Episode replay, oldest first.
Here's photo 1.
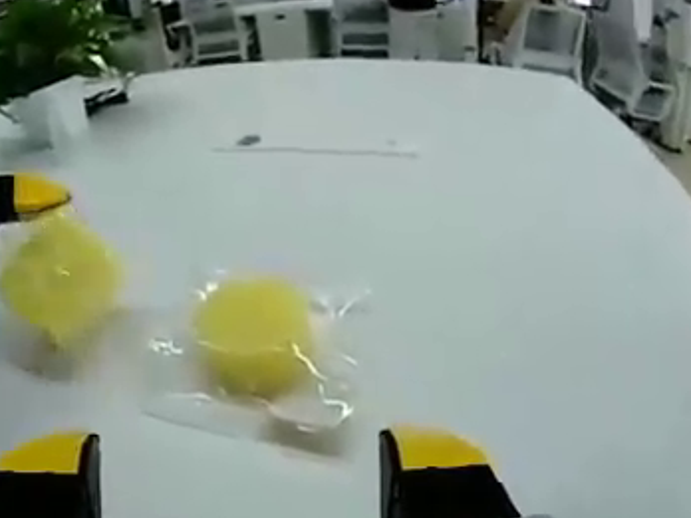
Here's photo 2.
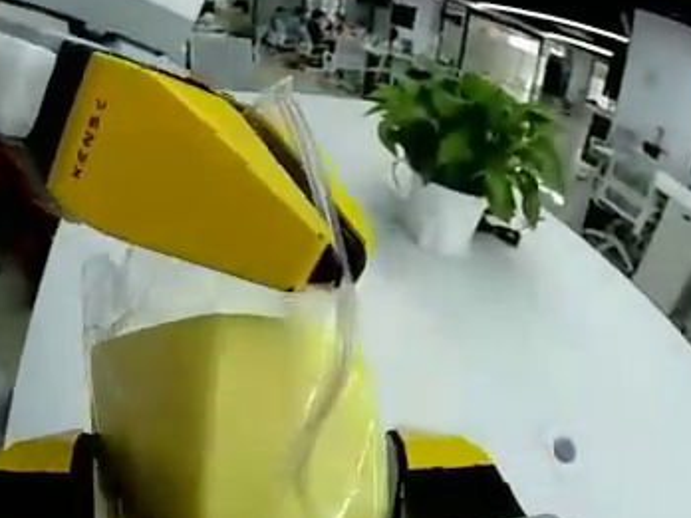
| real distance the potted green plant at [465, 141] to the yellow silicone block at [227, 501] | 62.6 centimeters |
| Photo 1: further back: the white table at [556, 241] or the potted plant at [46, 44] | The potted plant |
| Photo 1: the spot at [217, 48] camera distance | 297.4 centimeters |
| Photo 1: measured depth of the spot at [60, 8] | 55.3 centimeters |
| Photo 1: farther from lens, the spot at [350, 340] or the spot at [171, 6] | The spot at [171, 6] |
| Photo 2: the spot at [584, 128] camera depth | 438.0 centimeters |
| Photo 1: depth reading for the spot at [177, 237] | 41.0 centimeters |
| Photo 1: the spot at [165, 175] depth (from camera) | 52.7 centimeters |
